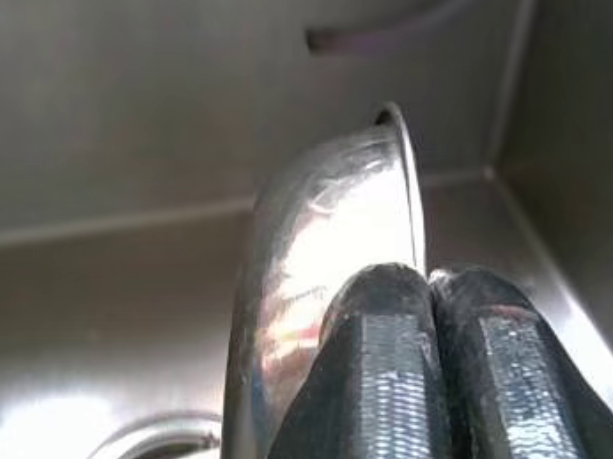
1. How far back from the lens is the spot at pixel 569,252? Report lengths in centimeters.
43.4 centimeters
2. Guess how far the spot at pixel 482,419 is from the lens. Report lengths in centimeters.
6.3 centimeters
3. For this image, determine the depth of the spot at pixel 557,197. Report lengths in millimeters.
438 millimeters
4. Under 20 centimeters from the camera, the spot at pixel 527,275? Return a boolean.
false
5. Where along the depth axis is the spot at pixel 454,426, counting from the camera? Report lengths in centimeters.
6.7 centimeters
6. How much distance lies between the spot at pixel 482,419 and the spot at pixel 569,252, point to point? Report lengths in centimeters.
40.1 centimeters
